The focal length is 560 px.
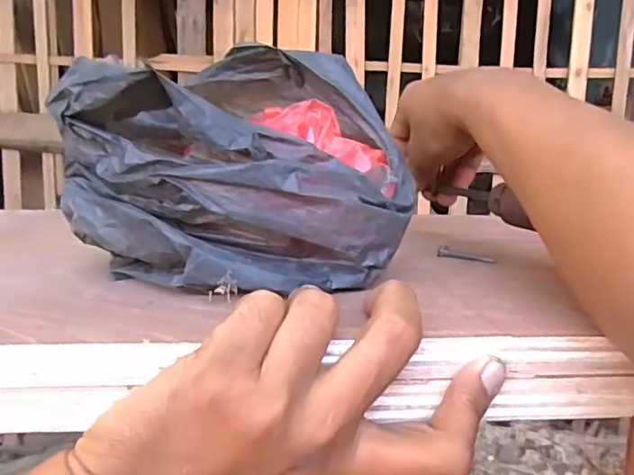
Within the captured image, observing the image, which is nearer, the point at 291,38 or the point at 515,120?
the point at 515,120

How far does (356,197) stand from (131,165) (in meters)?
0.10

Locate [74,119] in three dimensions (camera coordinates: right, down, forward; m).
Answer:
(-0.110, -0.054, 0.253)

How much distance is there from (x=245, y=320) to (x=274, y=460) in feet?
0.16

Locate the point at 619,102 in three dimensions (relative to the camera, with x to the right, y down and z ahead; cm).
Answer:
(97.4, -43.7, 180.1)

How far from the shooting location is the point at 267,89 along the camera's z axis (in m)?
0.36

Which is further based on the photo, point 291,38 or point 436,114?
point 291,38

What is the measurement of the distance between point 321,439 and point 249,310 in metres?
0.05

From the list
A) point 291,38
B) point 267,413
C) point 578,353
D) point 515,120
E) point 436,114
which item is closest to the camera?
point 267,413

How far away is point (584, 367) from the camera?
0.745 feet

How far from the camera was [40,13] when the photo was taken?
6.032ft

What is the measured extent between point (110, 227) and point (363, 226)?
12.3cm

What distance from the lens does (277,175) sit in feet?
0.80

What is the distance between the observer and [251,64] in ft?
1.06

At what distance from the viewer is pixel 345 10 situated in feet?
5.84

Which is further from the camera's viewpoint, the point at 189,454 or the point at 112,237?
the point at 112,237

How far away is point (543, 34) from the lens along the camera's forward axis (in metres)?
1.77

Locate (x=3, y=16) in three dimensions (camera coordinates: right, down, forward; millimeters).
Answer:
(-1045, -736, 1861)

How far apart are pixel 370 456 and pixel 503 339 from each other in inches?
2.80

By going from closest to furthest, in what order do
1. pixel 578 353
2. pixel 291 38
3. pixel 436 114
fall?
pixel 578 353 < pixel 436 114 < pixel 291 38

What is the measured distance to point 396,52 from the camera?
180.3cm

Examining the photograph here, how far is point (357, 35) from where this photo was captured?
5.896ft

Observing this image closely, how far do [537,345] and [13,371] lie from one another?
19.7 centimetres
